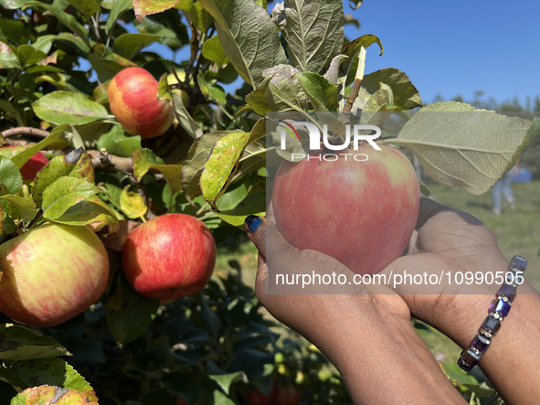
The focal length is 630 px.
check: width of the ripe apple @ column 349, row 206 < 20 centimetres? (Y/N)
Answer: Y.
How wide must the gripper open to fit around the leaf with spots @ column 467, row 143? (in centimeters) Reply in plain English.
Answer: From the image, the width of the leaf with spots @ column 467, row 143 is estimated at 4.7 centimetres.
How far from the camera would you say the twig @ column 354, row 89 is? (in centimeters) Reply in plain English.
Answer: The twig @ column 354, row 89 sits 34.4 centimetres from the camera.
How much does the twig @ column 354, row 89 measure along its longest side? (in centimeters) Reply in plain English.
Answer: The object referred to as the twig @ column 354, row 89 is roughly 4.3 centimetres long.
I need the length of the leaf with spots @ column 467, row 143. (in centimeters) Reply in plain English.
Answer: Based on the photo, the length of the leaf with spots @ column 467, row 143 is estimated at 8.1 centimetres.
Tell me the distance between the camera and the leaf with spots @ column 467, row 143. (in centimeters) Reply in plain English.
Answer: The camera is separated from the leaf with spots @ column 467, row 143 by 35.2 centimetres.
